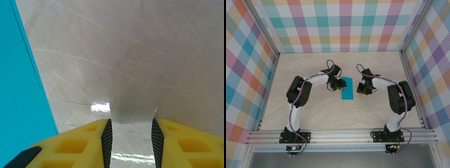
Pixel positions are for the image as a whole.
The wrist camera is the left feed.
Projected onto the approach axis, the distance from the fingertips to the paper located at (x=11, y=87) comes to 0.026 metres.
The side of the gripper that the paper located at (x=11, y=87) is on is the left.
